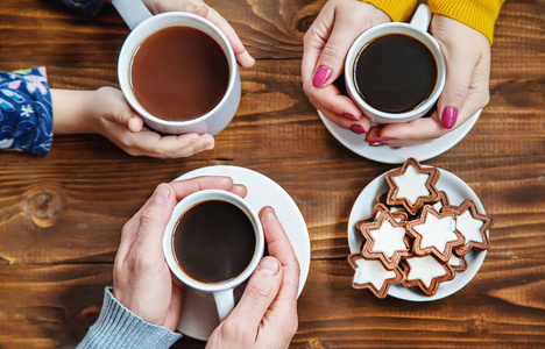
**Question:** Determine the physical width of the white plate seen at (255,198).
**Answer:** around 5.9 inches

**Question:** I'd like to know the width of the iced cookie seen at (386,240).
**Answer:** around 1.8 inches

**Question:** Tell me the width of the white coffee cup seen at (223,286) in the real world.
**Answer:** around 3.1 inches

